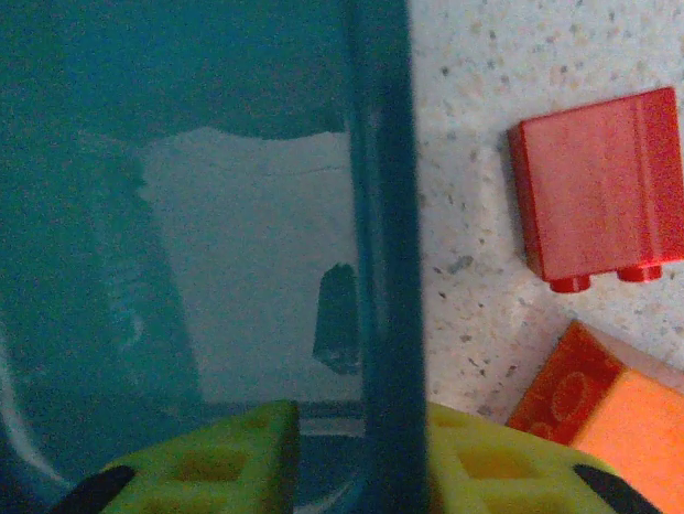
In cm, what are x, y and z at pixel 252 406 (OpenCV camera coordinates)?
(-2.8, 4.7, 13.4)

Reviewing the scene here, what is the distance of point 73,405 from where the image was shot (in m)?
0.147

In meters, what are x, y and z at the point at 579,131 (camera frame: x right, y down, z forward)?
(0.053, -0.028, 0.096)

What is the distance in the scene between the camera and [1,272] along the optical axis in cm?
14.3

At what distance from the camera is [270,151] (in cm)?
12.0

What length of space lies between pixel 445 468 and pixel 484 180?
0.251 ft

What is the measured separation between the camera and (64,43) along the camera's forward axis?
0.124m

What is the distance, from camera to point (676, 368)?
0.373 ft

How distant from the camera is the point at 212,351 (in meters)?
0.133

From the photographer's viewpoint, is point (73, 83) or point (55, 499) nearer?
point (73, 83)

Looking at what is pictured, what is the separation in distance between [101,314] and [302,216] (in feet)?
0.247

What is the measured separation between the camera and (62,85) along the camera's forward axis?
0.127 metres

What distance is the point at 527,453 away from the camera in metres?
0.066

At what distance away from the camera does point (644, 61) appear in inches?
4.06

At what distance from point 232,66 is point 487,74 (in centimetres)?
6.8

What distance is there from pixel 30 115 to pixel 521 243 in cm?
14.9

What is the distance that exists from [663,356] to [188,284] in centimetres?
13.5

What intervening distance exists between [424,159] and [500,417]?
78mm

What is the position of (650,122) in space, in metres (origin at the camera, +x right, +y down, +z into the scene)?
(0.067, -0.029, 0.093)
